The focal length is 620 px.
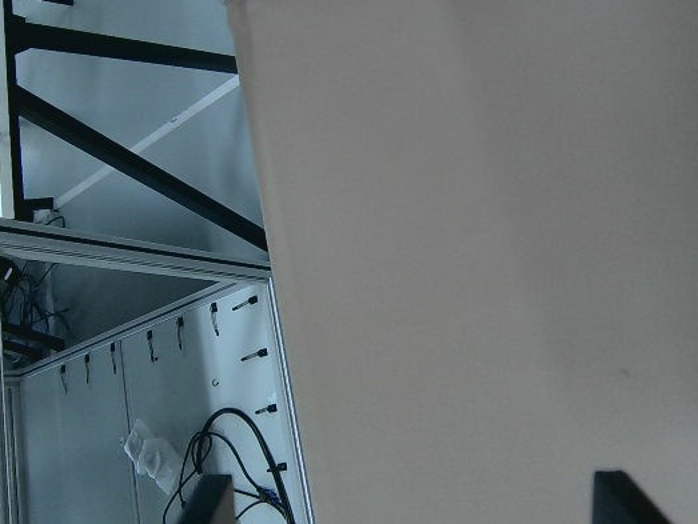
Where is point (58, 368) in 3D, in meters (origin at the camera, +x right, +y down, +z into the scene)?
(-0.687, 0.252, 1.481)

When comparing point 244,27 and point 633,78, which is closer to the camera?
point 633,78

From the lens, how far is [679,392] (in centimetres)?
32.3

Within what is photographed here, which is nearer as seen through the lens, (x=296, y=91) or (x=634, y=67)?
(x=634, y=67)

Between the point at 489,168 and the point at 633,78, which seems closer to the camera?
the point at 633,78

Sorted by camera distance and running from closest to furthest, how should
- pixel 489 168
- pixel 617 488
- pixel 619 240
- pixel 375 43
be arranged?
pixel 617 488, pixel 619 240, pixel 489 168, pixel 375 43

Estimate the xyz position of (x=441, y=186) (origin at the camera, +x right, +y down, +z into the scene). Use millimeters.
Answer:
(62, -51, 413)

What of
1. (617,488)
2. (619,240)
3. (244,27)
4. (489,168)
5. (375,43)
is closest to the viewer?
(617,488)

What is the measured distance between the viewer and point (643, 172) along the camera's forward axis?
1.127 feet

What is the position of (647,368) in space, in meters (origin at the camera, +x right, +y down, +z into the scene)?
(0.162, 0.058, 0.333)

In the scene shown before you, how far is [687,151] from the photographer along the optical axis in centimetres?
33.2

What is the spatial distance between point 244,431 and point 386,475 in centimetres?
74.9

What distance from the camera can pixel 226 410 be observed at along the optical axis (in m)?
1.147

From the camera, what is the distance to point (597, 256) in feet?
1.160

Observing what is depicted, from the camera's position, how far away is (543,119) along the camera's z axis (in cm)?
37.9

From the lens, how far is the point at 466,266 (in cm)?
39.9

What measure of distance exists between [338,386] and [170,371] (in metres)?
0.891

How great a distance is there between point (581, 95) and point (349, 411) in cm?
25.8

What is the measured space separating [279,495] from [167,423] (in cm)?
31.4

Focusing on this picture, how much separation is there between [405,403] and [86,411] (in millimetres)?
1168

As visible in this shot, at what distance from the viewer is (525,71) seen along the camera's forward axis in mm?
389

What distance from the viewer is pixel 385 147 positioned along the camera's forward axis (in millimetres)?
442

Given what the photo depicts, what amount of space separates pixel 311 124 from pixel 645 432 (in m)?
0.313
